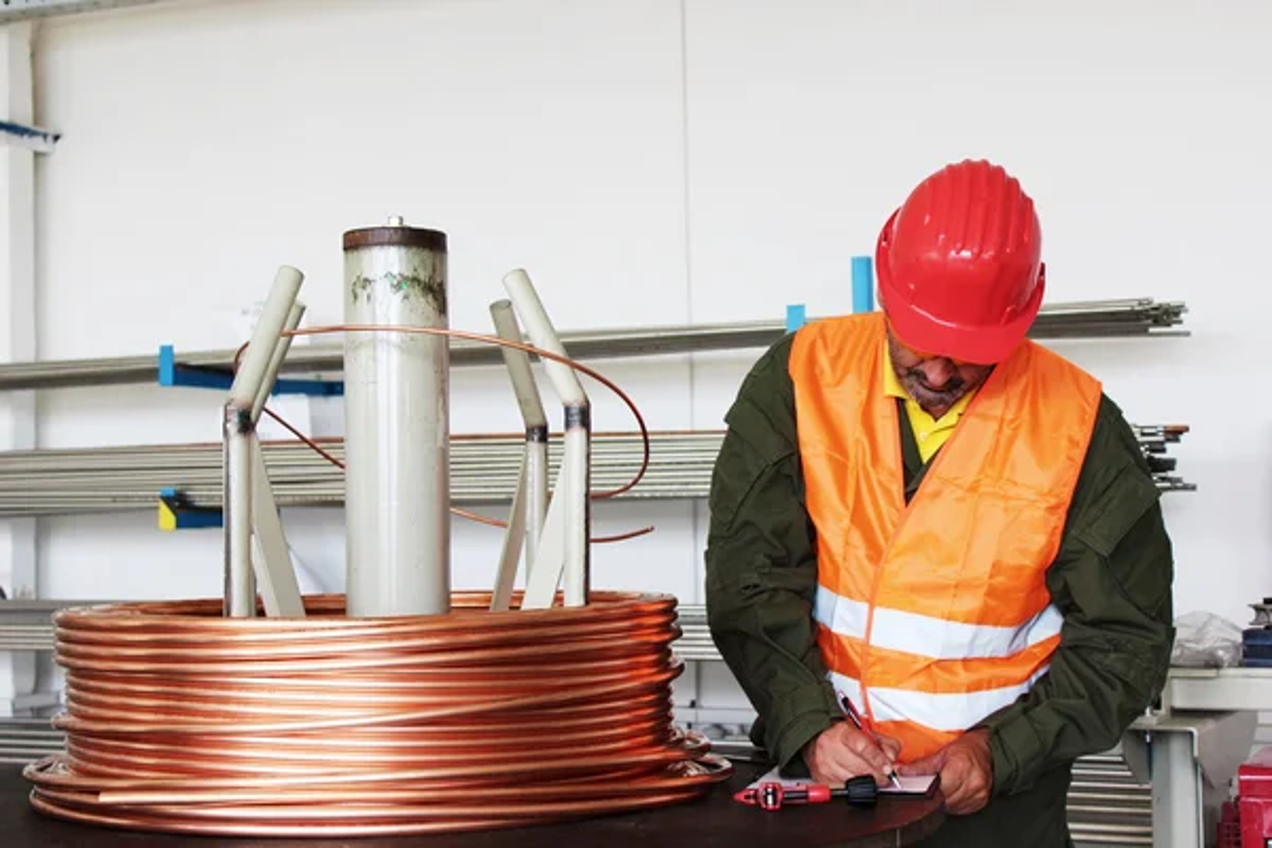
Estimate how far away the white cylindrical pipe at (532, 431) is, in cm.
191.2
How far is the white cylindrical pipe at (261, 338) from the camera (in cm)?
163.8
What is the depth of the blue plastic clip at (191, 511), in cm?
439.5
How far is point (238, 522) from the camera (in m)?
1.623
